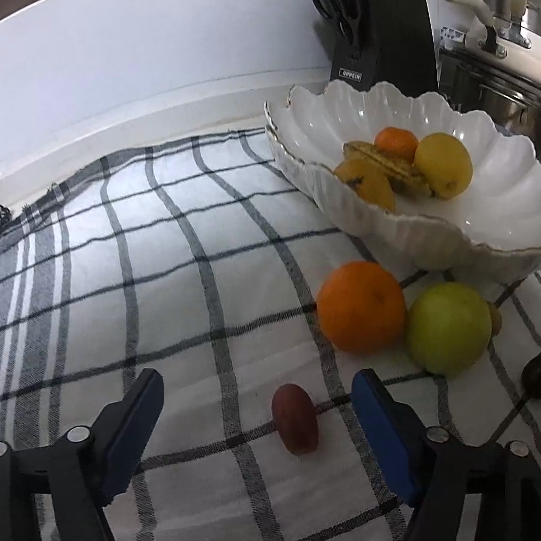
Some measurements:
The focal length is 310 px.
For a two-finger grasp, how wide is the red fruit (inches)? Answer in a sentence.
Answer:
The span of the red fruit from edge to edge is 0.8 inches.
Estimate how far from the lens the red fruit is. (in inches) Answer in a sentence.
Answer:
Along the camera's viewing axis, the red fruit is 5.0 inches out.
